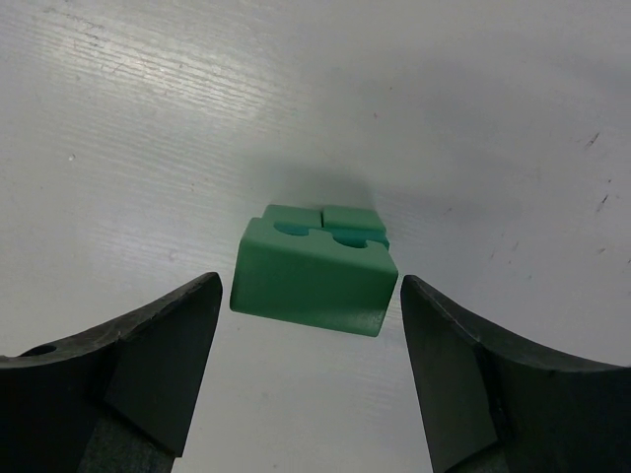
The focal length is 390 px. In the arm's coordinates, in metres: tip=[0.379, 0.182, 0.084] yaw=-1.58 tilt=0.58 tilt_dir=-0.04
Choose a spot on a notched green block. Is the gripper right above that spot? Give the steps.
Notched green block: at (308, 280)
Where the gripper would land: (309, 283)
Offset right in the image ≈ 0.000 m
Offset up in the image ≈ 0.005 m
Image right, in the arm's axes = (cos(yaw), sin(yaw)) = (cos(-1.58), sin(-1.58)) = (-0.009, -1.000)
Image up, in the arm's axes = (-sin(yaw), cos(yaw)) = (1.000, -0.009)
Move = offset right × image right + offset up × image up = 0.000 × (-0.009, -1.000) + 0.005 × (1.000, -0.009) = (0.005, 0.000) m
Target = tip + move = (0.379, 0.182) + (0.005, 0.000) = (0.384, 0.182) m
Length of the move = √(0.005² + 0.000²) = 0.005 m
Lined up (within 0.02 m)? 0.005 < 0.02, so yes
